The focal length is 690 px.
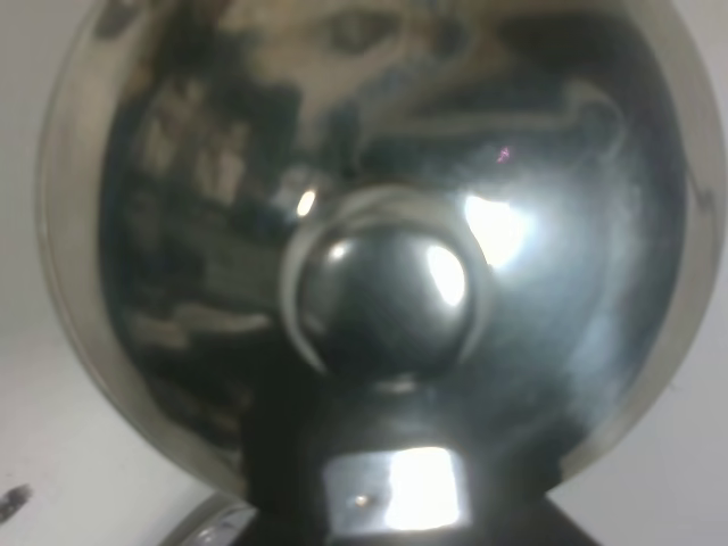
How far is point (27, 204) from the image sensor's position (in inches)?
6.52

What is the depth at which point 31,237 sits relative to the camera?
170 millimetres

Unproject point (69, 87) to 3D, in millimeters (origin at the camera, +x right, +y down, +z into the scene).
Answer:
(-68, -43, 161)

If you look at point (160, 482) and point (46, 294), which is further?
point (160, 482)

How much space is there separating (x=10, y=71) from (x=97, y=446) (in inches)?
4.81

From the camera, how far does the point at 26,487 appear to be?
206 mm

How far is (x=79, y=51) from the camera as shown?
160 millimetres

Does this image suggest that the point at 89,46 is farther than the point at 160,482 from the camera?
No

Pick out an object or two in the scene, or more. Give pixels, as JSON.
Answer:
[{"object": "stainless steel teapot", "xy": [375, 249]}]

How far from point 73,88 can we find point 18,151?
0.019 meters

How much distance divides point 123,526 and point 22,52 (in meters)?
0.170

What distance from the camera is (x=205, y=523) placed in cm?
27.0

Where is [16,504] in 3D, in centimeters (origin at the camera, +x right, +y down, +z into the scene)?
(-10.3, 6.8, 20.6)

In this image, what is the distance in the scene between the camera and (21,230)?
0.167 metres

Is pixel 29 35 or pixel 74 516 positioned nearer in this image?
pixel 29 35

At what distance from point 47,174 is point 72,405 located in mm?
76

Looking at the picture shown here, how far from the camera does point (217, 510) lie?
0.274 m

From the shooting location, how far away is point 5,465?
19.6 cm
